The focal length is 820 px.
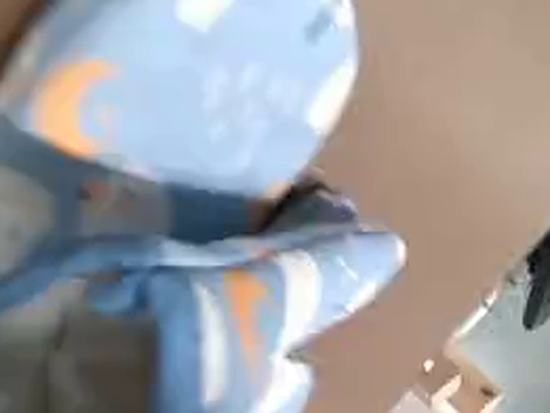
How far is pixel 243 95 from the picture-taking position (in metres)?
0.214

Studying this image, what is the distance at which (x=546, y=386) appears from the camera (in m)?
4.180

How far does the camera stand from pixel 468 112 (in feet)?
1.127

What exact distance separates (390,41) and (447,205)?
124 mm

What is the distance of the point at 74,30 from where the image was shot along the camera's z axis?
0.175m

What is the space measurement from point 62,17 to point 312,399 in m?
0.285

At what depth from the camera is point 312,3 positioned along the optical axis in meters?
0.211

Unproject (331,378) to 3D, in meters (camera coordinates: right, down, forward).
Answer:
(0.029, 0.089, 0.416)

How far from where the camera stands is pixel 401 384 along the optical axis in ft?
1.600

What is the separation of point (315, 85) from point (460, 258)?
0.224m

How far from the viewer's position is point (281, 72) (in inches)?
8.63

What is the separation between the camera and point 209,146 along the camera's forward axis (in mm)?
217

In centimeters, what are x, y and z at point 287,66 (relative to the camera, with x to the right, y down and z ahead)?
(0.3, -3.6, 21.9)

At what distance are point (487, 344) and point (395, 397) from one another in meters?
2.672

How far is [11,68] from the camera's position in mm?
180

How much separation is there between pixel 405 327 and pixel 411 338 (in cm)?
2.1

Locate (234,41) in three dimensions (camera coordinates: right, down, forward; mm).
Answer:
(-10, -39, 200)
